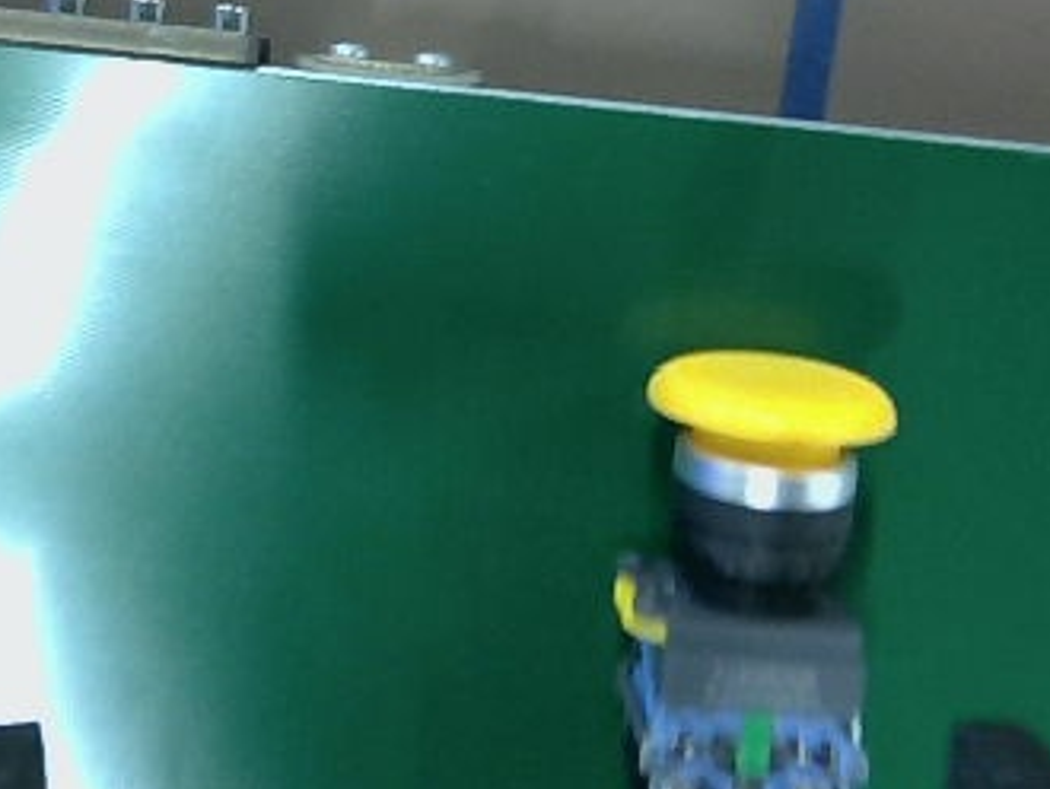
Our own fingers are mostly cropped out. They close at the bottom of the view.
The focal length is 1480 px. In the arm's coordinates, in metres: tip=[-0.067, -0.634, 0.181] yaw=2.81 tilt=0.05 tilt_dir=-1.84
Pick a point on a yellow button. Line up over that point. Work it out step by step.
Yellow button: pixel (774, 408)
Where the gripper would land: (473, 509)
Gap right in the image ≈ 0.050 m
Gap up in the image ≈ 0.019 m
Image right, in the arm's axes = (cos(yaw), sin(yaw)) = (cos(2.81), sin(2.81)) = (-0.946, 0.326)
Image up, in the arm's axes = (-sin(yaw), cos(yaw)) = (-0.326, -0.946)
Move = gap right × image right + gap up × image up = 0.050 × (-0.946, 0.326) + 0.019 × (-0.326, -0.946) = (-0.053, -0.002) m
Goal = tip + move = (-0.067, -0.634) + (-0.053, -0.002) = (-0.120, -0.636) m
Distance to move = √((-0.053)² + (-0.002)²) = 0.053 m
Lined up before the move (within 0.02 m)? 0.053 ≥ 0.02, so no
